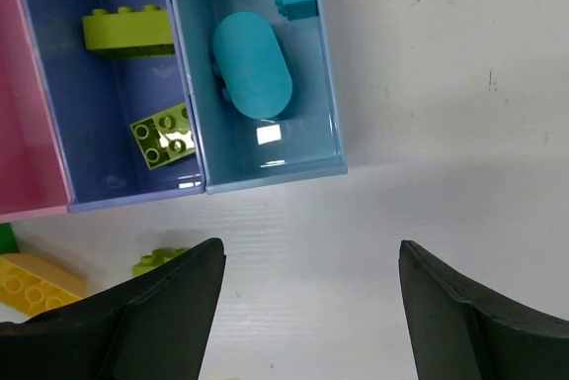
Assuming grippers parked at each side edge of the image and the closer one picks things up, will the right gripper pick up the long yellow lego at (36, 286)?
no
To help someone find the long yellow lego at (36, 286), should I tell them to look left of the lime green lego at (163, 137) in the image?
yes
